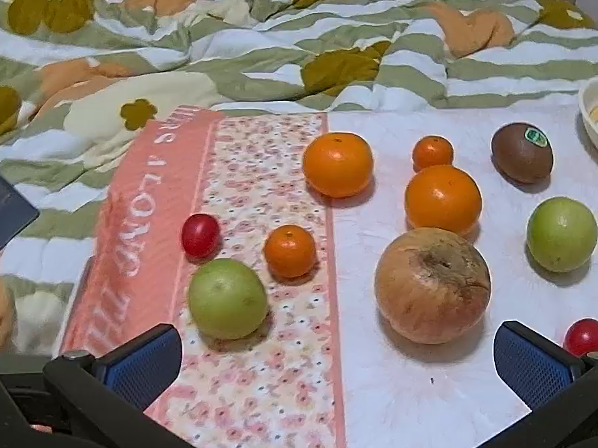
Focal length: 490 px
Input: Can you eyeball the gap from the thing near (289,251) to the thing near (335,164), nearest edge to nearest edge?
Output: 5.3 cm
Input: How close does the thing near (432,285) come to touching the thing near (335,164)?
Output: 9.1 cm
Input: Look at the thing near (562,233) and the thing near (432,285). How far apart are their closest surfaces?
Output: 6.1 cm
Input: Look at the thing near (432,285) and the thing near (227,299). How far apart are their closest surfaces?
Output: 6.6 cm
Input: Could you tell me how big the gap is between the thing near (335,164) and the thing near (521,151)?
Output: 11.4 cm
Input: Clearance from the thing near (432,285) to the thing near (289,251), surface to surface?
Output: 5.5 cm
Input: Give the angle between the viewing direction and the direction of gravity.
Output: 43 degrees
